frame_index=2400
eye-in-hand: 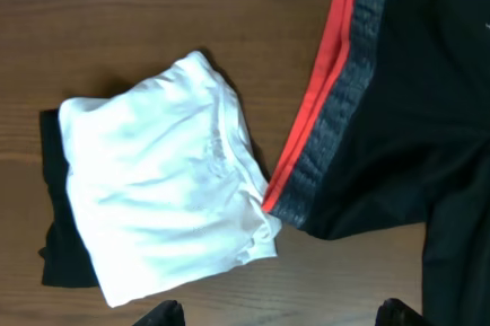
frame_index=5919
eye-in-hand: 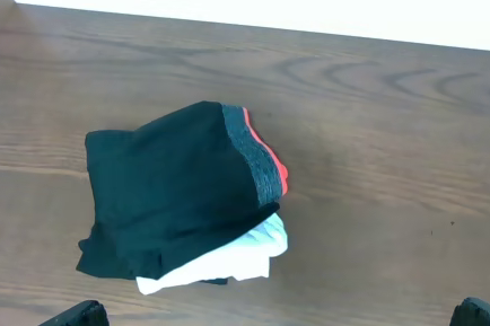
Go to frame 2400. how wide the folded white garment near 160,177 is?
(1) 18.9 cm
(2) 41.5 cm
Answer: 1
